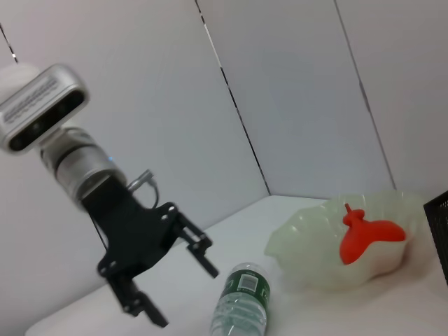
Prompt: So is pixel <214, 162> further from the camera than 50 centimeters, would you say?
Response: Yes.

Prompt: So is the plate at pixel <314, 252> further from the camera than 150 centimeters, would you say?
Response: No.

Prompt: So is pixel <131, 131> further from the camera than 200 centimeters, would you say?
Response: No.

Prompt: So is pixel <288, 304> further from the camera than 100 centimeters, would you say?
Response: No.

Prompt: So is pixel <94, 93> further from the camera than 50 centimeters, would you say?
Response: Yes.

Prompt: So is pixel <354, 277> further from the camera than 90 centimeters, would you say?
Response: No.

